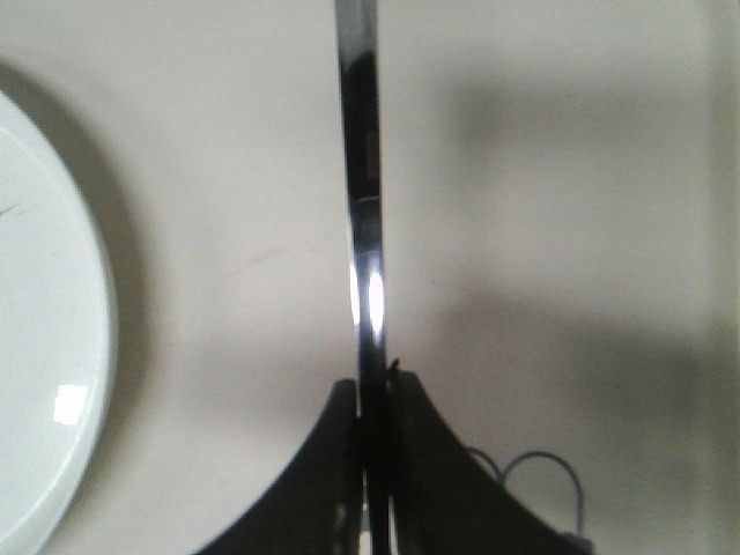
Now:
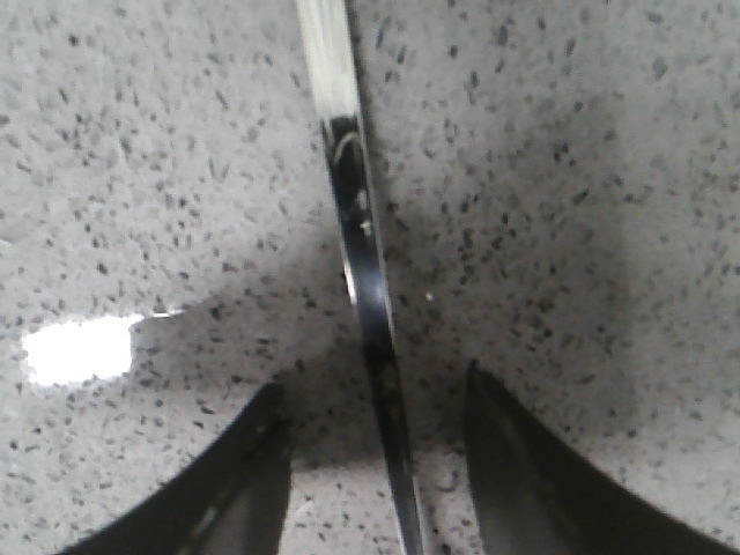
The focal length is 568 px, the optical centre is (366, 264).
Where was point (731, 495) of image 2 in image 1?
out of view
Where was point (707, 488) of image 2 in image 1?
out of view
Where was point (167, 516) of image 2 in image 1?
on the gripper
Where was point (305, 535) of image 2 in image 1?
out of view
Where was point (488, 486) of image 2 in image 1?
on the gripper
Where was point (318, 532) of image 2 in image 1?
out of view
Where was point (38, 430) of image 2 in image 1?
out of view
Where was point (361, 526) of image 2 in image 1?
out of view
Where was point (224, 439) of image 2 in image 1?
on the gripper
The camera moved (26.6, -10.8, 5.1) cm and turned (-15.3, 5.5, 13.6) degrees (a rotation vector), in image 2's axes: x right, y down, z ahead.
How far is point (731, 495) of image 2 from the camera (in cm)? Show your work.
Match in image 1: out of view, so can't triangulate
Estimated depth: about 13.2 cm
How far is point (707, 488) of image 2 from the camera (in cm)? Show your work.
Match in image 1: out of view, so can't triangulate
Estimated depth: about 13.2 cm
